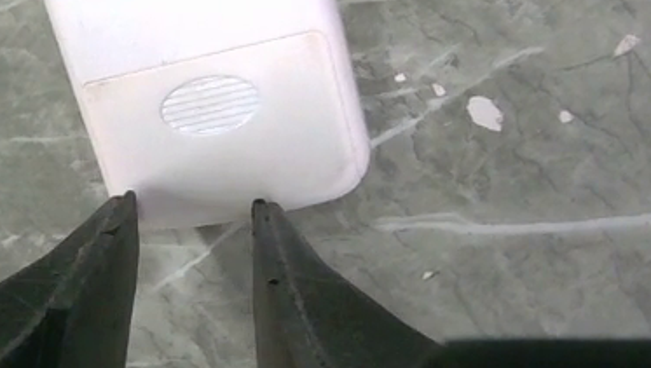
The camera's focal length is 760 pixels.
How much distance separates the camera from the spot at pixel 438,23?
15.1 cm.
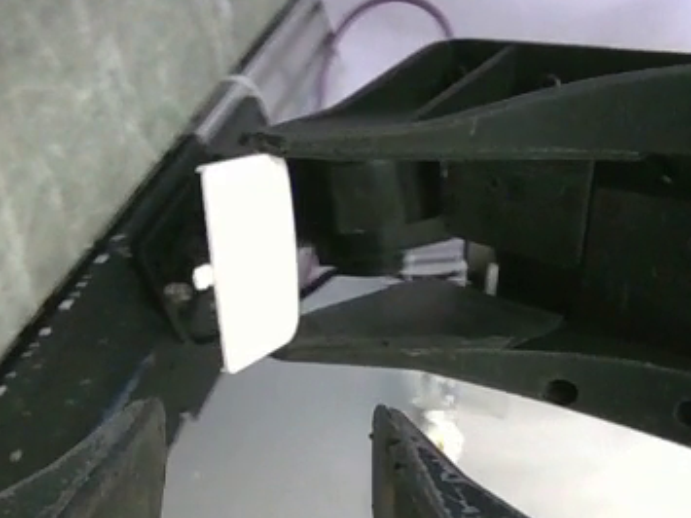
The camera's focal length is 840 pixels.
How much distance separates the camera from the spot at pixel 458,195?
26.4 cm.
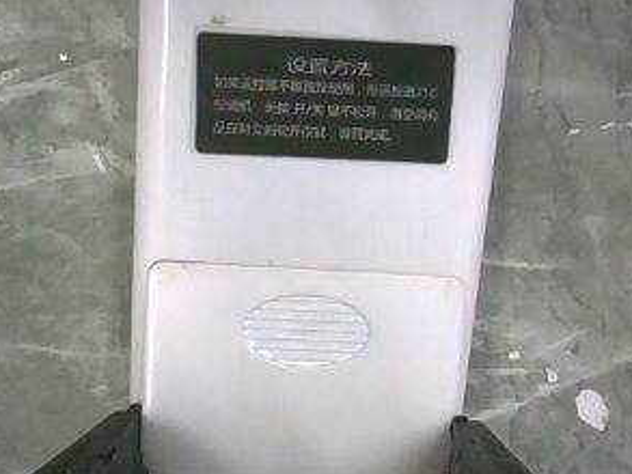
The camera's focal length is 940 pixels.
How much distance separates the camera from the spot at pixel 20,373?
16.3 cm.
